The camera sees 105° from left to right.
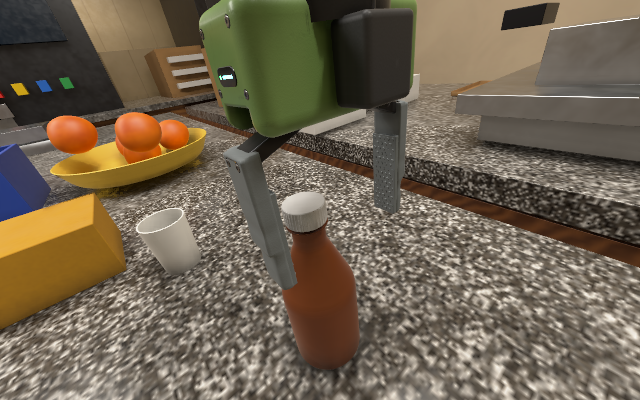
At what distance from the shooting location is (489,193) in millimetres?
569

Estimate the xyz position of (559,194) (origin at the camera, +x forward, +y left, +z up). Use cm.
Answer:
(47.1, -45.9, 1.1)

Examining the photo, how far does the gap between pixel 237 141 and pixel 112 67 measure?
3167 mm

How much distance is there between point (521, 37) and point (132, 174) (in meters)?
2.02

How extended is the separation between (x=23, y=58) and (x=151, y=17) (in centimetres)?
197.2

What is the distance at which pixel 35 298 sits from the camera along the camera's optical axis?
1.171 feet

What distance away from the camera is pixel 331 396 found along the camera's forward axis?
0.753 ft

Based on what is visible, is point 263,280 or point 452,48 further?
point 452,48

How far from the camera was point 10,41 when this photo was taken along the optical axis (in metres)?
1.79

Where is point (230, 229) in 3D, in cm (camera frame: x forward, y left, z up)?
(48.9, 17.8, -5.9)

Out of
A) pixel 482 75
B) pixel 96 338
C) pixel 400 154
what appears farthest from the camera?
pixel 482 75

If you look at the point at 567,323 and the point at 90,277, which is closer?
the point at 567,323

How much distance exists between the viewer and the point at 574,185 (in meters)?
0.47

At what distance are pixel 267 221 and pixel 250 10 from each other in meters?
0.09

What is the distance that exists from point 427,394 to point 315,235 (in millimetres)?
182

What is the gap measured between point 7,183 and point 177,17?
3.13 metres

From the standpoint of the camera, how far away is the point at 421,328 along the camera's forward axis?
27.3cm

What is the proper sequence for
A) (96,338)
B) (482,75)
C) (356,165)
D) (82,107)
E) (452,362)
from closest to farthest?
(452,362), (96,338), (356,165), (482,75), (82,107)

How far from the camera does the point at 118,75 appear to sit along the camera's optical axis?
3022mm

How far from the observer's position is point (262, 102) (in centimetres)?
9.8

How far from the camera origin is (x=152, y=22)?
3.33 meters

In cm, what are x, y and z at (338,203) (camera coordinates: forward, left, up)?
(52.2, -3.9, -0.7)

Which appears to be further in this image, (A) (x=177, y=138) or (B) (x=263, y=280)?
(A) (x=177, y=138)
